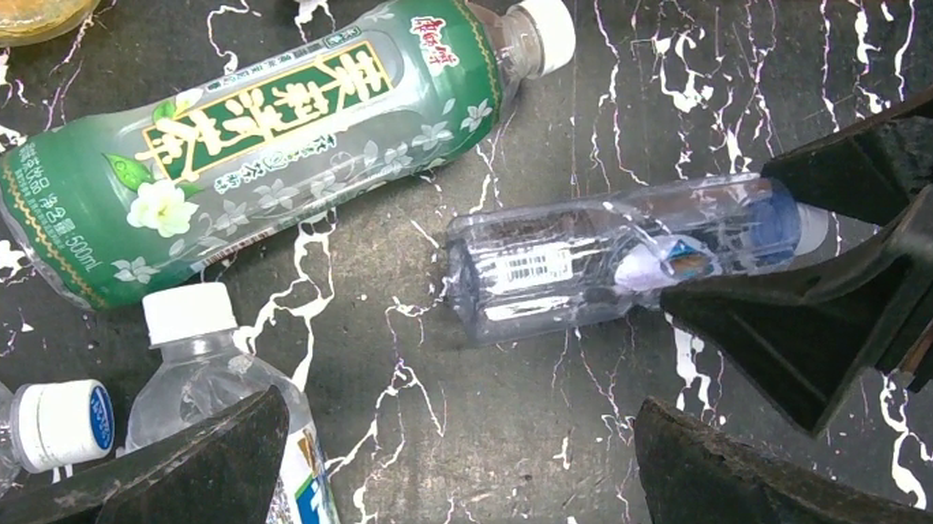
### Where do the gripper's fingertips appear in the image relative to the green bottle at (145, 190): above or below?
below

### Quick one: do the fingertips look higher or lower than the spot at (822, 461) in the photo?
higher

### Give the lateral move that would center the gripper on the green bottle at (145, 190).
10.6 centimeters left

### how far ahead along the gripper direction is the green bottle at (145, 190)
around 8.1 centimeters

